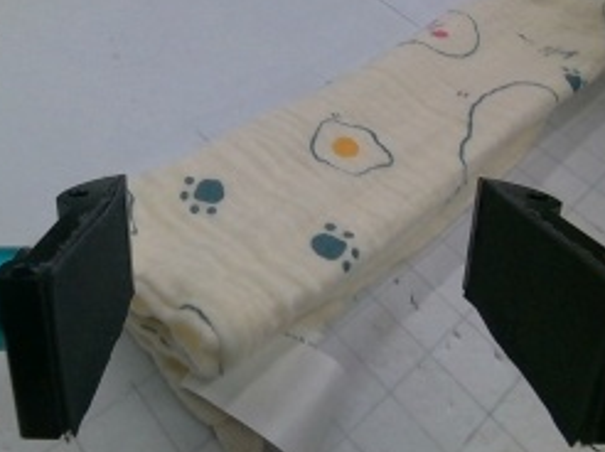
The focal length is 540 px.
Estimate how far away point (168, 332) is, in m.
0.145
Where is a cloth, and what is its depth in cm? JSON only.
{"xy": [318, 214], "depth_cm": 16.7}
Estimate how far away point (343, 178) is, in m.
0.180
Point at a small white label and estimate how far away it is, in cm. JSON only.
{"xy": [286, 409], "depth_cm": 14.0}
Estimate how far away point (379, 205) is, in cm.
17.3
